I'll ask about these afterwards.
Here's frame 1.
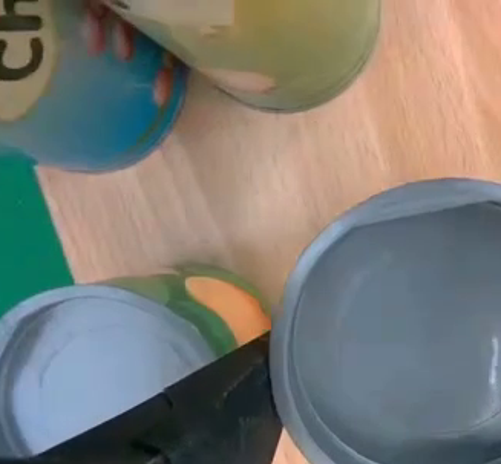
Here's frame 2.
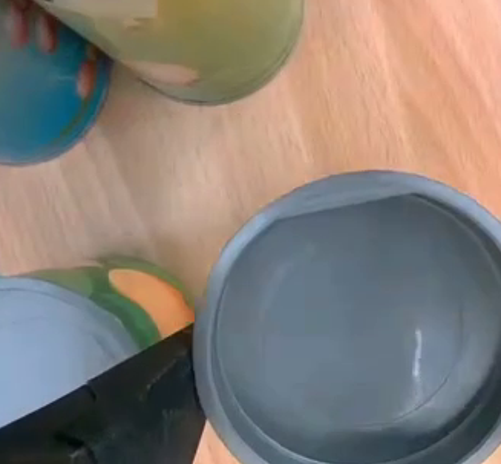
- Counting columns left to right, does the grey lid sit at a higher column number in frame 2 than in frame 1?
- no
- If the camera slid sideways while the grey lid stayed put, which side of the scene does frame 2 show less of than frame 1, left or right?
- left
